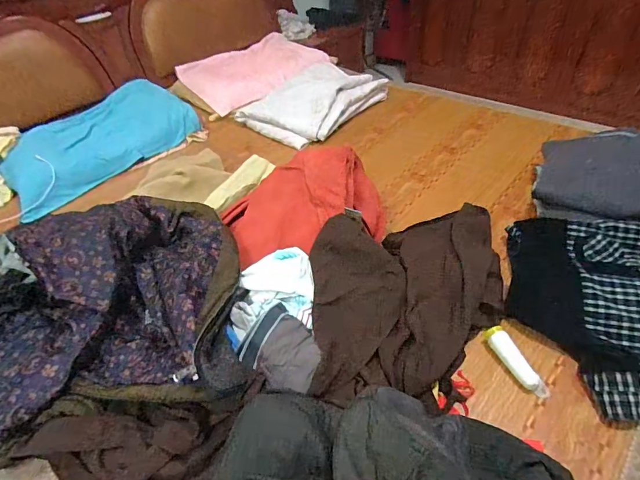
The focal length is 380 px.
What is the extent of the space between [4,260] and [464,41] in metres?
2.440

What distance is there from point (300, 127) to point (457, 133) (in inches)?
21.92

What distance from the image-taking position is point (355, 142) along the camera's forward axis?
133.0 cm

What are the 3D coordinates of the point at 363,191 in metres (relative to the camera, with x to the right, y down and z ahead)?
(0.107, -0.121, 0.930)

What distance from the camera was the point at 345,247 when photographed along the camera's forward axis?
776 mm

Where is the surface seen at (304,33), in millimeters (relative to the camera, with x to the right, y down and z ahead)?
(-82, -1097, 2003)

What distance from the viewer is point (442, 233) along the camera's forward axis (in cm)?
93.4

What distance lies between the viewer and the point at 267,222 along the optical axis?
0.884 m

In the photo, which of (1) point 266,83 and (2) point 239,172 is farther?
(1) point 266,83

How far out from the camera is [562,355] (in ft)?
2.323

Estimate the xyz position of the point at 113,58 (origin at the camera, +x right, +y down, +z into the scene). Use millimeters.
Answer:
(-862, -756, 1569)

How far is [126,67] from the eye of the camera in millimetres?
1604

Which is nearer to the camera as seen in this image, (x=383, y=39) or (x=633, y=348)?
(x=633, y=348)

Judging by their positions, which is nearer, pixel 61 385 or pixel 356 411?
pixel 356 411

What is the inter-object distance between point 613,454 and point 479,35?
2.239 m

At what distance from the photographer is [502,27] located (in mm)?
2052

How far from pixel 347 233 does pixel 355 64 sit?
1.622m

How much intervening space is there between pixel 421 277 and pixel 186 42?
1.644 m

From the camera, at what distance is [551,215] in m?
0.859

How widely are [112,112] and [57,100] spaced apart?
0.816ft

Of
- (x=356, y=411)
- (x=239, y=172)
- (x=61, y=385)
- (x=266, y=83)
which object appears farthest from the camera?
(x=266, y=83)

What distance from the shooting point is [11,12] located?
4.477ft

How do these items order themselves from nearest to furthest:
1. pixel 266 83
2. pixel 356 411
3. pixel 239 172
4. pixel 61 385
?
pixel 356 411 → pixel 61 385 → pixel 239 172 → pixel 266 83
